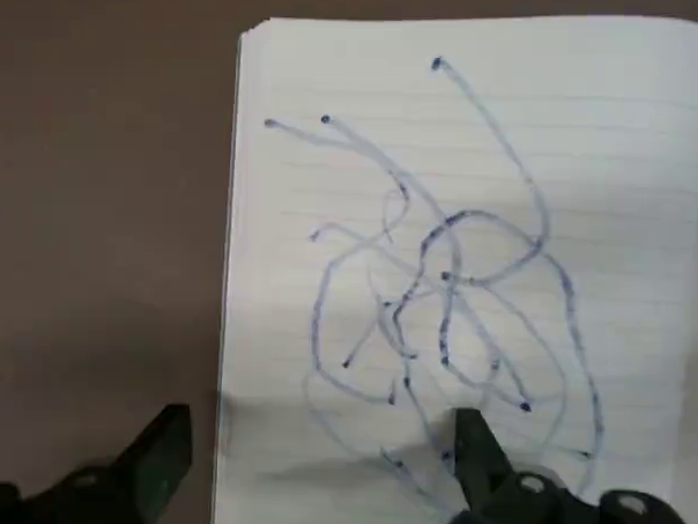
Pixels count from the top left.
point (411, 469) depth (mm): 144
d(point (411, 469), point (490, 126)) (mm): 111
point (473, 161) range from camera (mm): 137
